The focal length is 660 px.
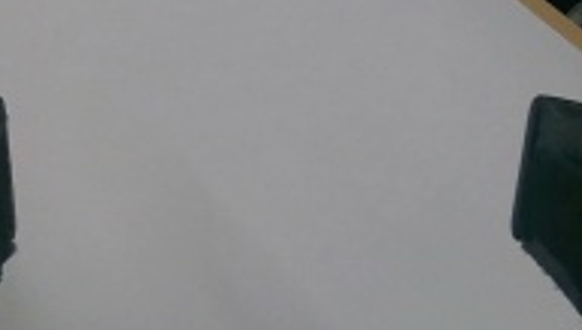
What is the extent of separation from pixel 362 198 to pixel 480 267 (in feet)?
0.154

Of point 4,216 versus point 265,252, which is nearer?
point 4,216

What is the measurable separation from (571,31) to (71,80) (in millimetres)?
400

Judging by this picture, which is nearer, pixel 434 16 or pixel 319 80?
pixel 319 80

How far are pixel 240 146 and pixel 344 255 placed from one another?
48 mm

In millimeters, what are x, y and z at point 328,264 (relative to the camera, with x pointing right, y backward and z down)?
(11, -209, 30)

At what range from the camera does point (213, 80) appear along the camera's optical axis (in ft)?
0.780

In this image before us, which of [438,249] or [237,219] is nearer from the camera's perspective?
[237,219]

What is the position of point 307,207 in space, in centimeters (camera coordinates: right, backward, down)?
(0.5, -22.0, 1.3)

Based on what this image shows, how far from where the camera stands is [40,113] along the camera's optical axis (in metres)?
0.189

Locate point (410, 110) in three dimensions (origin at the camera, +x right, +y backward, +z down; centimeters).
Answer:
(5.0, -28.8, -2.4)

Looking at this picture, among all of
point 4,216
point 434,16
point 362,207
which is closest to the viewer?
point 4,216

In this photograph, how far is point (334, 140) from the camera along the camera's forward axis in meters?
0.250

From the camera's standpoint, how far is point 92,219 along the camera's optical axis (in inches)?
6.94

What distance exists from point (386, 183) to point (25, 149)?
0.422 feet

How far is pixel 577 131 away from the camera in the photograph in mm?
93

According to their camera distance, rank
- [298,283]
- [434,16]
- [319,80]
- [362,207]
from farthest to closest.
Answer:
1. [434,16]
2. [319,80]
3. [362,207]
4. [298,283]

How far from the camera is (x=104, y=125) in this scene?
199 mm

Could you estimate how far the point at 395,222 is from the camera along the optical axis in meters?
0.236

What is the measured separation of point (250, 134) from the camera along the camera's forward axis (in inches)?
9.00

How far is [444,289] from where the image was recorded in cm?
22.8

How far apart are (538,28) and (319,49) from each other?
0.624 feet

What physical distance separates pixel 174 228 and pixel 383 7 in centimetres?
19.5
